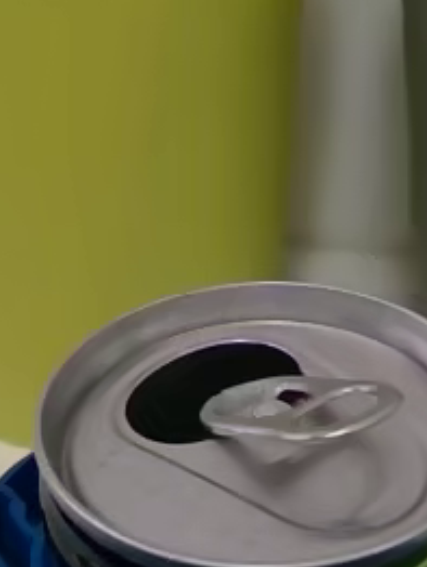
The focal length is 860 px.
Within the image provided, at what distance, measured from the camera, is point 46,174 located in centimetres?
28.1

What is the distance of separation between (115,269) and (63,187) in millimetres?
38

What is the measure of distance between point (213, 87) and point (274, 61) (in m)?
0.033

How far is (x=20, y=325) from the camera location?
12.71 inches

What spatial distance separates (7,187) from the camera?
0.286 m

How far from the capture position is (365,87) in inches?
17.09

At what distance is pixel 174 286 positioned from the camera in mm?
321

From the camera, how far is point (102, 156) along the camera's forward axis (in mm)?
279

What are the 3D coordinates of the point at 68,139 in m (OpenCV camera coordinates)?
(-0.046, -0.047, 0.273)

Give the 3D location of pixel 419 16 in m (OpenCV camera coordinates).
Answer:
(0.068, -0.089, 0.271)

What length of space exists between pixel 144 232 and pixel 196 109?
1.90 inches

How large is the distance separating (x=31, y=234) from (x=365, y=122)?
21.7cm

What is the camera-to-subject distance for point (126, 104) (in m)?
0.269

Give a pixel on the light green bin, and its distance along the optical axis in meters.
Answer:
[57, 115], 0.268 meters

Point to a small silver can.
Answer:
(272, 464)

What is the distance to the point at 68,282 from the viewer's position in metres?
0.308
